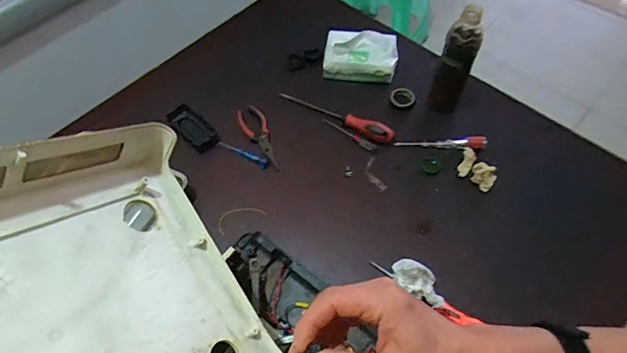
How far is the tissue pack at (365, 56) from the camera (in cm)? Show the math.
Opposite edges: (323, 56), (398, 57)
Physical size ≈ 15.6 cm
Size in pixels = sqrt((398 - 323)^2 + (57 - 56)^2) = 75 px
Focal length ≈ 420 px
Depth = focal length * physical size / size in pixels = 420 * 15.6 / 75 = 87.4 cm
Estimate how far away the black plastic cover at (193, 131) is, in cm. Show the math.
Opposite edges: (175, 108), (212, 148)
Physical size ≈ 10.7 cm
Size in pixels = sqrt((212 - 175)^2 + (148 - 108)^2) = 54 px
Depth = focal length * physical size / size in pixels = 420 * 10.7 / 54 = 83.2 cm
